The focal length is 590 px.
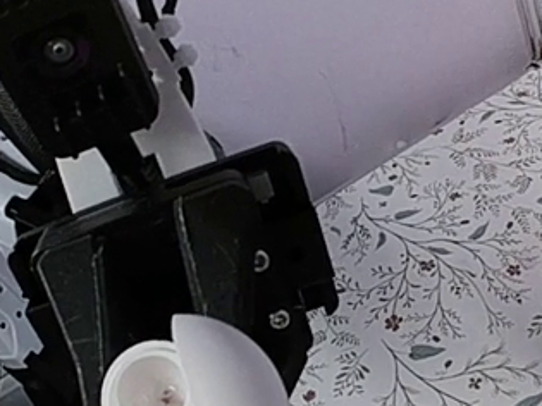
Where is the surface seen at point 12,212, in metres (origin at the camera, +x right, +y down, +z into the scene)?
(-0.140, 0.003, 0.299)

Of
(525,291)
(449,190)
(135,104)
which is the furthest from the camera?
(449,190)

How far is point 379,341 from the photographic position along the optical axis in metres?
0.528

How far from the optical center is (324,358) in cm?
53.9

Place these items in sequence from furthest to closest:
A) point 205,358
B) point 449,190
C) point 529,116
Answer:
point 529,116, point 449,190, point 205,358

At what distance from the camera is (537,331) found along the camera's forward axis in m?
0.458

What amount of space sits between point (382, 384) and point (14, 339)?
320mm

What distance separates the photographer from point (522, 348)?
0.453 meters

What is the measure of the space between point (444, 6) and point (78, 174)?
2.339ft

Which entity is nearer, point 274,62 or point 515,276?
point 515,276

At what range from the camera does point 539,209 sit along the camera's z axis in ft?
1.862

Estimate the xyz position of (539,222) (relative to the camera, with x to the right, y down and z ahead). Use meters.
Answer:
(0.272, 0.015, 0.553)

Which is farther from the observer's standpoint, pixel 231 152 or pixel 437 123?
pixel 437 123

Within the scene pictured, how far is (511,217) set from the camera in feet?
1.882

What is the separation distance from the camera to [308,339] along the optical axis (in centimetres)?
19.0

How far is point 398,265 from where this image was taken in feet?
1.950

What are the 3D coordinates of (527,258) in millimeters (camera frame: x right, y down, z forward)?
(246, 49, 525)

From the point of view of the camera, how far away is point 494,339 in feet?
1.550

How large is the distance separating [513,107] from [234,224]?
2.199 feet

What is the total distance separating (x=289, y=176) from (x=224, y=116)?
54.6 cm

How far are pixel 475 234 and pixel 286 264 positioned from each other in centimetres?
44.0

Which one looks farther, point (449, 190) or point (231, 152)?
point (231, 152)
